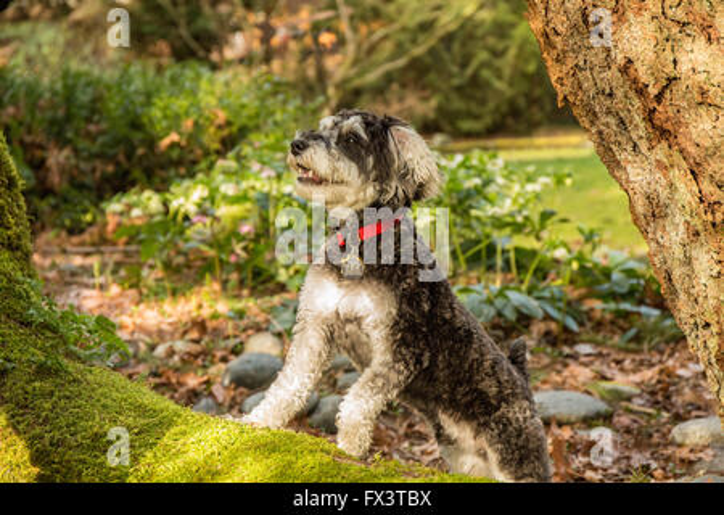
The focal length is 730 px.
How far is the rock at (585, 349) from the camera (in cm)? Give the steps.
Opposite edges: (572, 349), (598, 349)
True size ≈ 21.8 cm
Size in the image = 598 - 572 = 26 px
Depth = focal length * true size / size in the image = 730 * 21.8 / 26 = 612.1 cm
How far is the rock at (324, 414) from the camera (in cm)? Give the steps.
Opposite edges: (331, 393), (324, 433)
True size ≈ 26.7 cm
Size in the image = sqrt((331 - 324)^2 + (433 - 393)^2) = 41 px
Depth = focal length * true size / size in the image = 730 * 26.7 / 41 = 475.4 cm
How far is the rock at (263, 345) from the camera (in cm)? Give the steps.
Opposite edges: (244, 343), (283, 347)
True size ≈ 31.8 cm
Size in the image = sqrt((283 - 244)^2 + (347 - 343)^2) = 39 px
Depth = focal length * true size / size in the image = 730 * 31.8 / 39 = 595.2 cm
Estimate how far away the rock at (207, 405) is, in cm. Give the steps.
Opposite edges: (192, 407), (218, 407)
True size ≈ 17.8 cm
Size in the image = 218 - 192 = 26 px
Depth = focal length * true size / size in the image = 730 * 17.8 / 26 = 499.8 cm
